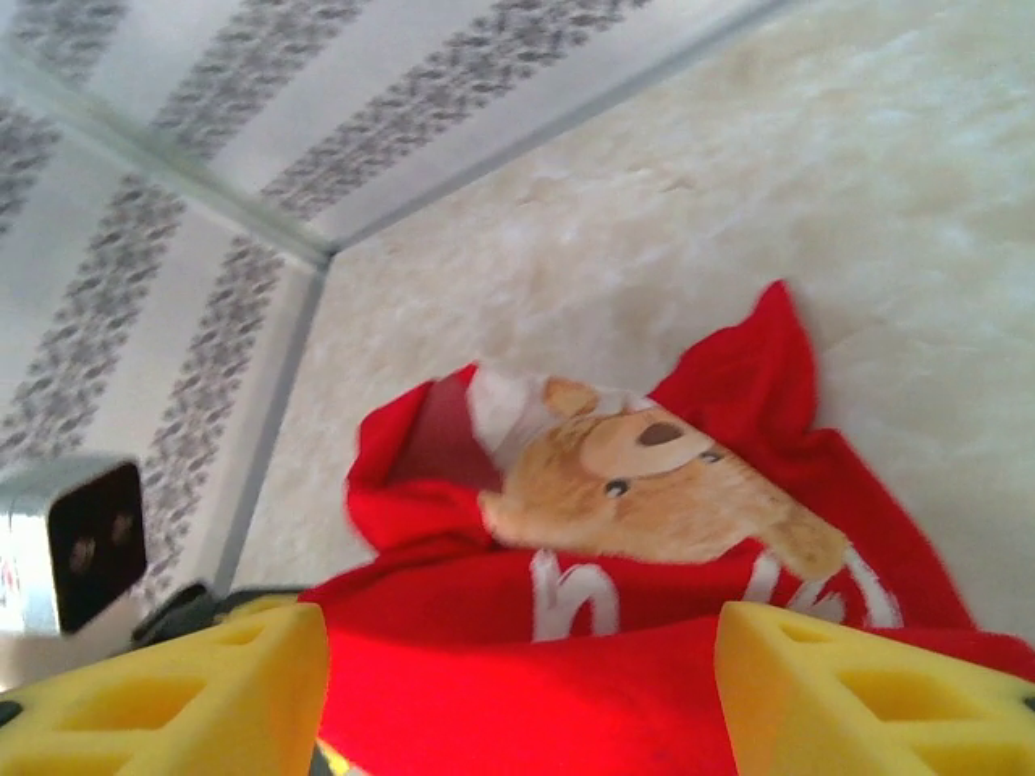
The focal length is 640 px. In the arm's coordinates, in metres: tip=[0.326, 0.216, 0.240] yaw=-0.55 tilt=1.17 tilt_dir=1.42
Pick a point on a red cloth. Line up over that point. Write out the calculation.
Red cloth: pixel (443, 687)
Where the gripper would land: (934, 726)
Error right in the picture ≈ -0.068 m
Error up in the picture ≈ 0.003 m
Picture right, in the arm's axes = (cos(yaw), sin(yaw)) = (cos(-0.55), sin(-0.55)) = (0.853, -0.523)
Picture up, in the arm's axes = (-sin(yaw), cos(yaw)) = (0.523, 0.853)
Move = error right * picture right + error up * picture up = -0.068 * (0.853, -0.523) + 0.003 * (0.523, 0.853) = (-0.056, 0.038) m
Target = tip + move = (0.326, 0.216) + (-0.056, 0.038) = (0.270, 0.254) m
Distance to move = sqrt((-0.056)^2 + 0.038^2) = 0.068 m
Already lined up (within 0.02 m)? 0.068 >= 0.02, so no
